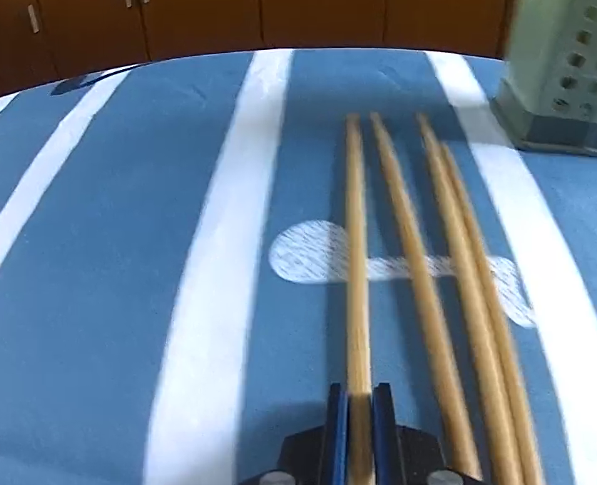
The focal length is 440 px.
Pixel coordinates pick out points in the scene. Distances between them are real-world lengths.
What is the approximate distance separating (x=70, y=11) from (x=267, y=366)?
1.556 metres

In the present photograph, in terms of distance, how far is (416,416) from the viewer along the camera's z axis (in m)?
0.124

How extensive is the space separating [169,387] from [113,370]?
2.4cm

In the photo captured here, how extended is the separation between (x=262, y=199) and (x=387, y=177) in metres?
0.059

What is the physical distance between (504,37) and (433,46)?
0.813ft

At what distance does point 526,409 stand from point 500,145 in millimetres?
163

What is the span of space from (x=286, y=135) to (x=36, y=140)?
7.32 inches

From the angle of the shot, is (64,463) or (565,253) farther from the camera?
(565,253)

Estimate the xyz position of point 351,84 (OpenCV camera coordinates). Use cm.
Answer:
(3.4, -10.8, 28.4)

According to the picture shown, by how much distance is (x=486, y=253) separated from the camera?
0.171 metres

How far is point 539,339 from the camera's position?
139 mm

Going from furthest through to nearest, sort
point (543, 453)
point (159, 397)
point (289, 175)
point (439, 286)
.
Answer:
point (289, 175)
point (439, 286)
point (159, 397)
point (543, 453)

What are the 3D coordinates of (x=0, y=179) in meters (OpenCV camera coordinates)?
(-0.202, -0.048, 0.243)

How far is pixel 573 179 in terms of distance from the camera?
8.17 inches

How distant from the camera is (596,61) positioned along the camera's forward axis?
0.182 metres

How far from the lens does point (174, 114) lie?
0.883 ft

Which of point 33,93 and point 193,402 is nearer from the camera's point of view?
point 193,402

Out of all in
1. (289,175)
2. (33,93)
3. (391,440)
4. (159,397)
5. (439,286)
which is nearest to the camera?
(391,440)

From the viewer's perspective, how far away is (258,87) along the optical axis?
28.6 cm

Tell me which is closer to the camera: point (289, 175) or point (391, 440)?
point (391, 440)

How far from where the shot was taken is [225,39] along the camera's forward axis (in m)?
1.312

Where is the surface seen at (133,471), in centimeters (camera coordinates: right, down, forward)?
(-5.4, 6.9, 11.6)

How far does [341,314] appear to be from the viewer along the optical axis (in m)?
0.154
